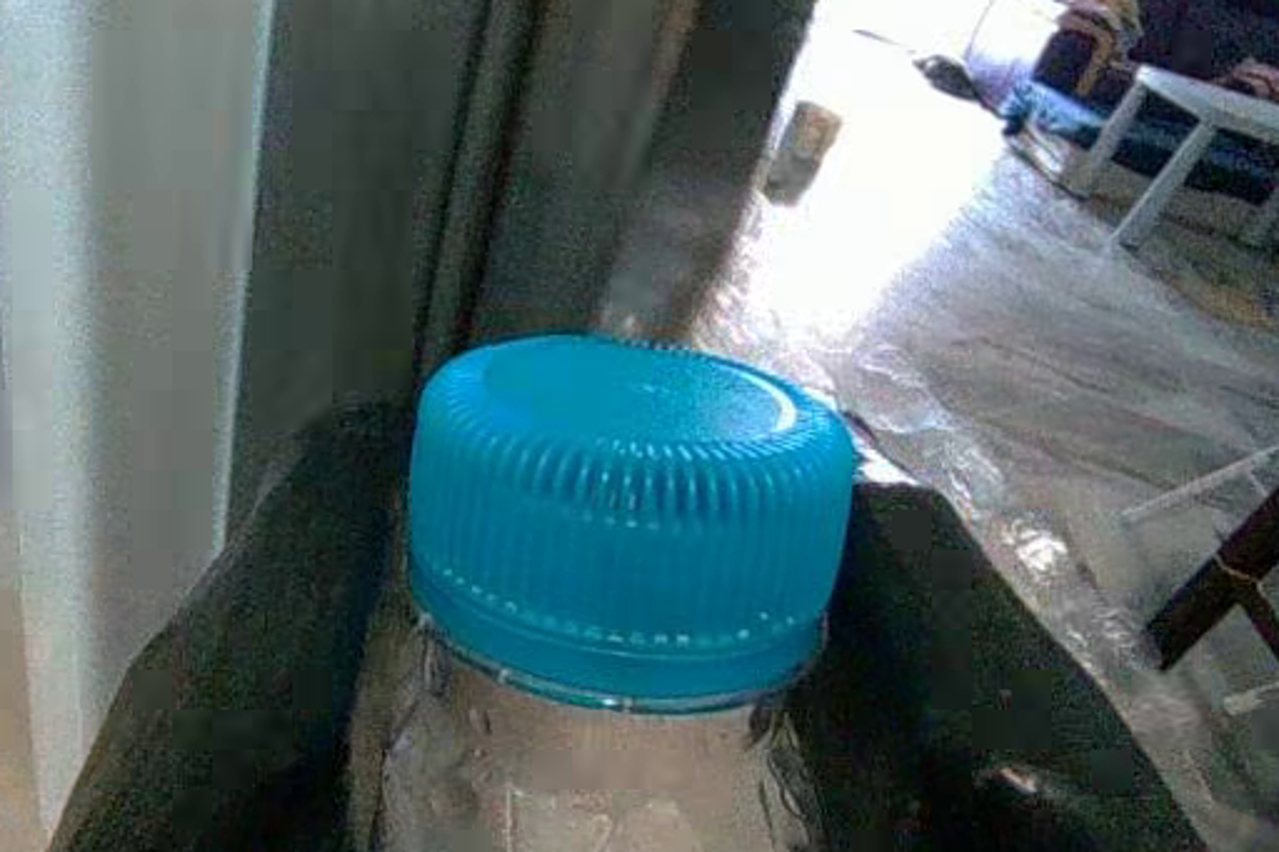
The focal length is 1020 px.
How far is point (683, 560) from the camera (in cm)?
5.9
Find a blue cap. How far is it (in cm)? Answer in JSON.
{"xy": [628, 513], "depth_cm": 5.9}
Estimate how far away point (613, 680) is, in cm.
6.2
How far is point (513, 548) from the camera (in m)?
0.062
